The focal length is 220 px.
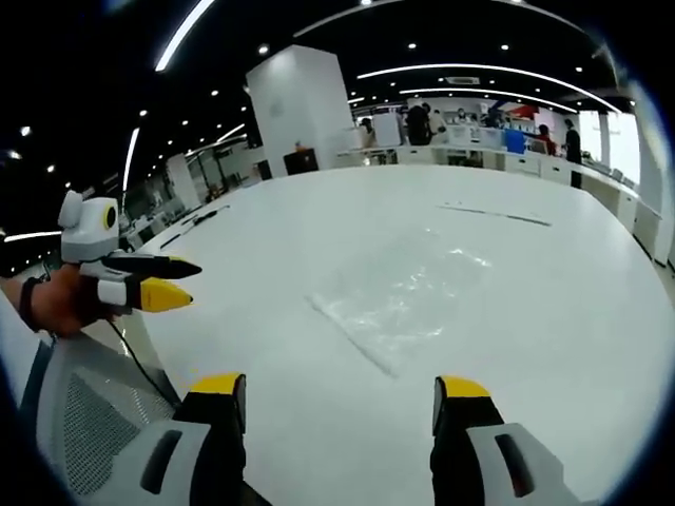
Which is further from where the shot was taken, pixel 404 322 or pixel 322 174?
pixel 322 174

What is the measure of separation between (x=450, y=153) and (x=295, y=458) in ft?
13.72

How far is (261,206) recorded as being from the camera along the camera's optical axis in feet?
2.76

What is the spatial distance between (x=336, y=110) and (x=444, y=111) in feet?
13.75

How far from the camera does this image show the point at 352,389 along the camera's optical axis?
176mm

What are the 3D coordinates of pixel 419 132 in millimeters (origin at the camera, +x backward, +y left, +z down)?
(-1866, -823, -1404)

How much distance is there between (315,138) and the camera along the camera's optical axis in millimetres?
2146

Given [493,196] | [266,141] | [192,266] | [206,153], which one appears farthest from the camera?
[206,153]

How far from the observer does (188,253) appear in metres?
0.58

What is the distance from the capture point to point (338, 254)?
1.241ft

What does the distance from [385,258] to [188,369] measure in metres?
0.32

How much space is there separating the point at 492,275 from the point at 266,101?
117.57 inches

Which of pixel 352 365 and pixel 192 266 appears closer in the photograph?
pixel 352 365

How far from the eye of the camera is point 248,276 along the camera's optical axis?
37.9 centimetres

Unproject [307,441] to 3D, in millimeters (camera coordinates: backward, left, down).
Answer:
(-139, 25, 139)

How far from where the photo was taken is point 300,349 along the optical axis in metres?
0.23

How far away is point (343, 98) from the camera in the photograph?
2.30 m
